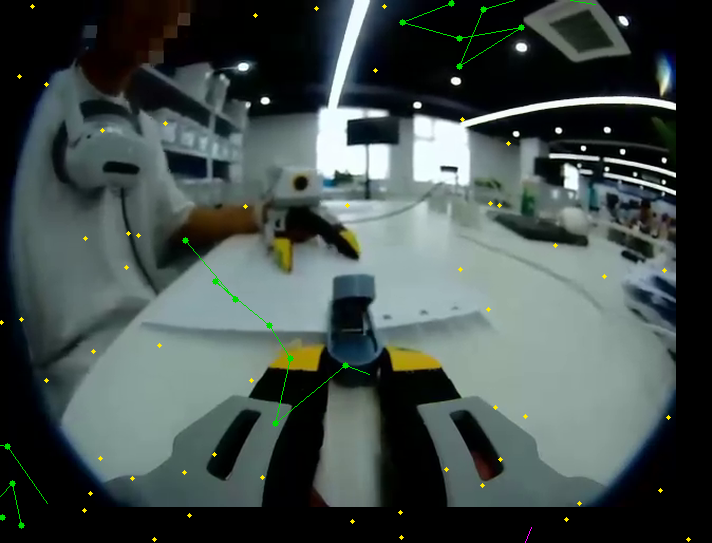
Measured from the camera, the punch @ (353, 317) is 0.4 ft away.
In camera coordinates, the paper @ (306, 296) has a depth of 0.7 ft.
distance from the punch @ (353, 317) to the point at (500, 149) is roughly 20.4 ft
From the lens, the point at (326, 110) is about 13.4 ft away.
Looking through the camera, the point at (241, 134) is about 10.0 ft away.
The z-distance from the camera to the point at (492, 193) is 11.1 ft.
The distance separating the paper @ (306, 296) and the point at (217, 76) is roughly 10.1 ft.
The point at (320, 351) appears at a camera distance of 0.3 ft.
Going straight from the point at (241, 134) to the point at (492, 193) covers 14.6 ft.
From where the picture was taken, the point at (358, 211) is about 2.4 ft away.
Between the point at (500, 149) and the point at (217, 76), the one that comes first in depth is the point at (217, 76).
